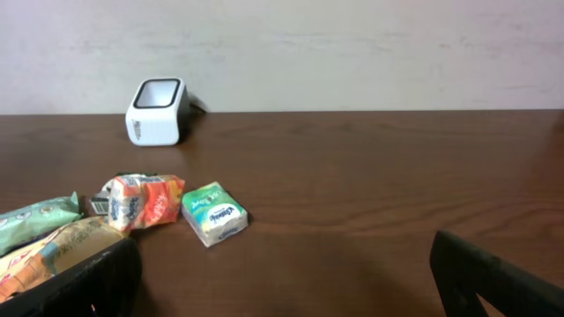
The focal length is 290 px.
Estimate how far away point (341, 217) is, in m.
0.339
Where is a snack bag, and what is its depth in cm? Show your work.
Pixel: (145, 196)
Edges: (146, 177), (146, 226)
Size in the image = 226 - 177 = 49 px
Actual size ≈ 5.6 cm
Distance from the camera = focal length * actual size / size in the image = 290 * 5.6 / 49 = 33.1 cm
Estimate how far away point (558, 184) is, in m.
0.371
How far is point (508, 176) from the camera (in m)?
0.389
